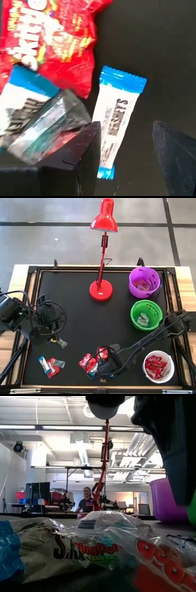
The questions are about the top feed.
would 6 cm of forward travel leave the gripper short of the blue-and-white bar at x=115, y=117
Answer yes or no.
no
